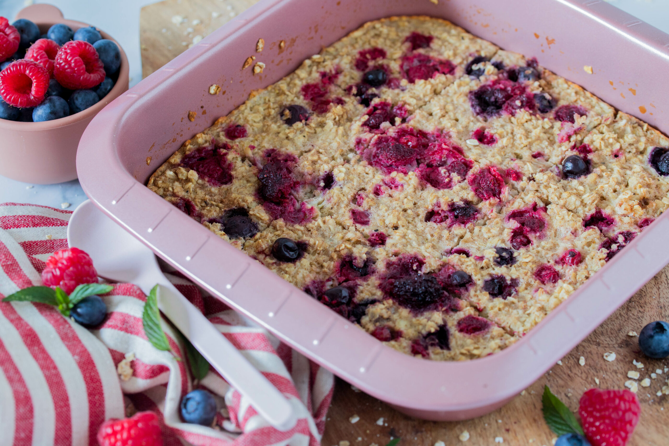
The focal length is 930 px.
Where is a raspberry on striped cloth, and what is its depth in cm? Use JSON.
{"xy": [69, 269], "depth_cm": 40.5}
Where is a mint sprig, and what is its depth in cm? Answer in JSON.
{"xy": [154, 322], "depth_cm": 39.1}
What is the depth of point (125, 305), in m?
0.405
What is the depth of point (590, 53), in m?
0.487
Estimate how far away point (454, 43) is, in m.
0.528
